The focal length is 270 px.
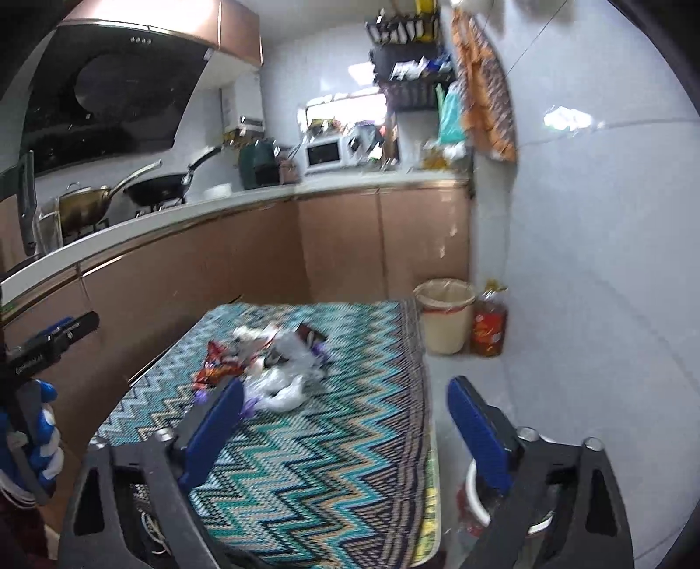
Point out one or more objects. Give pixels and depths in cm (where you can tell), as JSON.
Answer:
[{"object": "white bucket", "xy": [474, 496], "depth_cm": 35.8}, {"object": "white tiled wall", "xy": [590, 263]}, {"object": "beige bin", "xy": [444, 322], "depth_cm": 108.5}]

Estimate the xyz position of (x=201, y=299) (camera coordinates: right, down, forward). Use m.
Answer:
(-0.474, -0.017, 0.794)

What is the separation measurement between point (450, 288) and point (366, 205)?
0.584 meters

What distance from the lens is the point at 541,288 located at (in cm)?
65.7

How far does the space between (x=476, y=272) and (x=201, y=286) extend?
1.125 metres

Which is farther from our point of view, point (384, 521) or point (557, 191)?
point (557, 191)

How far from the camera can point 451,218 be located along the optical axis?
119.7 centimetres

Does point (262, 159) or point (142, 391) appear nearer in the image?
point (142, 391)

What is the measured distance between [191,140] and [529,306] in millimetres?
1879

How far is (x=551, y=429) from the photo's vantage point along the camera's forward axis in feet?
1.593

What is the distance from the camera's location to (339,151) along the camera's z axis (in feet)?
5.444

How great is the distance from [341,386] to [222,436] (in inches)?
13.64

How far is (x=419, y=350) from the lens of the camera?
0.475m

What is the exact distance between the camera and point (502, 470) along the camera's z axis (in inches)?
2.43

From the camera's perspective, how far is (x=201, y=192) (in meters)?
1.345

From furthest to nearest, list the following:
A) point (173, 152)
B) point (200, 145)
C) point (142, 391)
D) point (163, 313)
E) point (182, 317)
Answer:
point (200, 145)
point (173, 152)
point (182, 317)
point (163, 313)
point (142, 391)

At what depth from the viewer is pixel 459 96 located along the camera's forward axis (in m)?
0.746

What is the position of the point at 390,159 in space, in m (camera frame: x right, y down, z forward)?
(0.300, -0.989, 1.639)
